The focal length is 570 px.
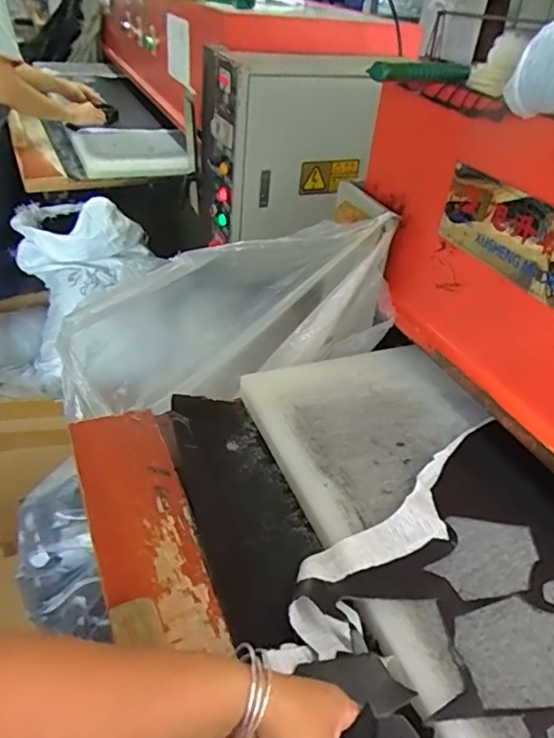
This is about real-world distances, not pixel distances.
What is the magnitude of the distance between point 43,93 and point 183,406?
1236 millimetres

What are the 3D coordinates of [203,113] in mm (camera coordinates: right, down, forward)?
(-180, -631, 1404)

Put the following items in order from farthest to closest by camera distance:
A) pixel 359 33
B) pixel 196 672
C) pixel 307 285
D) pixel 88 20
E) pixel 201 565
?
pixel 88 20 → pixel 359 33 → pixel 307 285 → pixel 201 565 → pixel 196 672

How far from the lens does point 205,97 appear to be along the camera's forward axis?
52.31 inches

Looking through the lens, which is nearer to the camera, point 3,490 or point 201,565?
point 201,565

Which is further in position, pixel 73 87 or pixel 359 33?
pixel 73 87

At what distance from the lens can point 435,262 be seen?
2.757 feet

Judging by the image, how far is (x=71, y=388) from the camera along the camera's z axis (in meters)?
0.879

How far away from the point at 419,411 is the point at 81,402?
0.508m

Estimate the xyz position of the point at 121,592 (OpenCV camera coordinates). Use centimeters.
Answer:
(-15.8, 22.7, 57.8)

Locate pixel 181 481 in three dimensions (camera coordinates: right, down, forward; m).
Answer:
(-0.117, 0.139, 0.701)

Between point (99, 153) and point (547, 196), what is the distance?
121.6 centimetres

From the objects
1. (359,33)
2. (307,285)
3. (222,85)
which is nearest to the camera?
(307,285)

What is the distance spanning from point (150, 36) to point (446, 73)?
1.553 m

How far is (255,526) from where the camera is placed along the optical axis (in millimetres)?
664

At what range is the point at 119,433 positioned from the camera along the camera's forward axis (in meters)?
0.747

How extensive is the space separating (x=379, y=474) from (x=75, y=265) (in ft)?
3.452

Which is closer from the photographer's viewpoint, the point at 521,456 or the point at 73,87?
the point at 521,456

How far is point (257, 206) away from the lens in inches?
52.46

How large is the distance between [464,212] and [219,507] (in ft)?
1.677

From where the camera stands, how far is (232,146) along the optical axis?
1246mm

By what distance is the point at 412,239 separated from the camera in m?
0.889

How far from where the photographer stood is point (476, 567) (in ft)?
2.004
